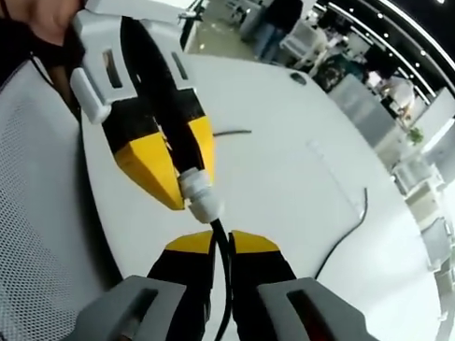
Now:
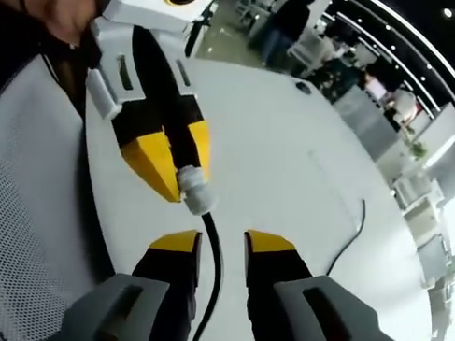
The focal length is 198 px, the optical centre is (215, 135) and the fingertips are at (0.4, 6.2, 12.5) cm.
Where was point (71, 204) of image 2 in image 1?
[72, 207]
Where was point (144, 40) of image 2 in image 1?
[134, 32]
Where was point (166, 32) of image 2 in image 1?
[159, 22]
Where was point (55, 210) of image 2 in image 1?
[56, 215]
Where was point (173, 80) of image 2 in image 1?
[168, 74]
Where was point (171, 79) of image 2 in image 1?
[166, 74]
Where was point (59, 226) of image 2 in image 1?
[61, 231]
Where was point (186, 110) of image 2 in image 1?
[185, 106]
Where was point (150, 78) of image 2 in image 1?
[143, 74]
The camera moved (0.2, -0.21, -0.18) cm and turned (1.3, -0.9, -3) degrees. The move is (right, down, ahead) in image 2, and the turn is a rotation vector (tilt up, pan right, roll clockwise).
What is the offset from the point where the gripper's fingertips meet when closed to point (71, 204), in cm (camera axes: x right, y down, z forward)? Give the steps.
In image 1: (72, 207)
Lens distortion: too large to triangulate
Depth ~ 22.4 cm
Right of the camera ~ -21.5 cm
Down from the camera ~ 10.2 cm
From the fingertips = (right, down, depth) - fingertips = (-21.5, 10.2, 22.4) - (0.4, 6.2, 12.5) = (-21.9, 4.0, 9.9) cm
If I closed now, would that point be between the fingertips? no
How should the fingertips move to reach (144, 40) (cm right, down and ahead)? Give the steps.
In image 1: (134, 32)
Lens distortion: too large to triangulate
Depth ~ 13.2 cm
Right of the camera ~ -5.5 cm
Down from the camera ~ -7.3 cm
From the fingertips = (right, down, depth) - fingertips = (-5.5, -7.3, 13.2) - (0.4, 6.2, 12.5) = (-5.9, -13.5, 0.7) cm
If I closed now, would that point be between the fingertips? no
